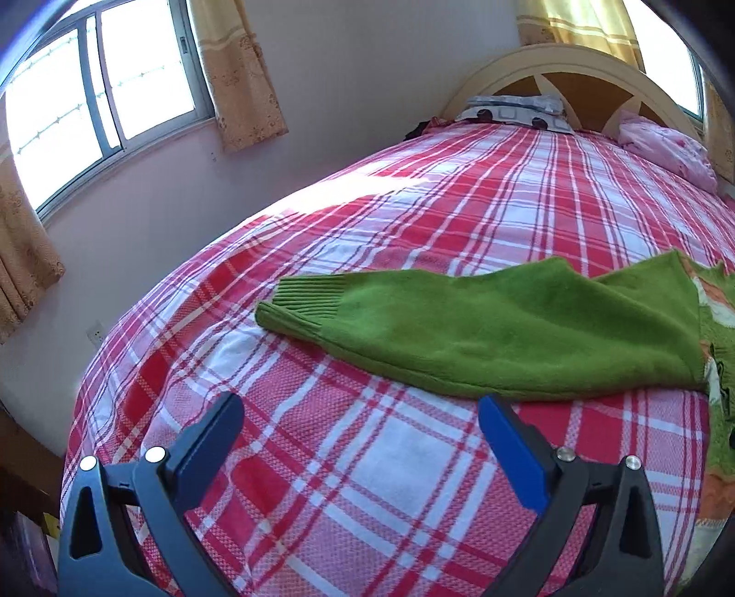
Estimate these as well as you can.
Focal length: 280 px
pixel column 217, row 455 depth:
3.1 in
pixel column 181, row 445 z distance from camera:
2.7 in
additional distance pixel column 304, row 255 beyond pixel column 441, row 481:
7.2 in
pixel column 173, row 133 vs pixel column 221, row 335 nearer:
pixel column 221, row 335
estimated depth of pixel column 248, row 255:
12.3 in
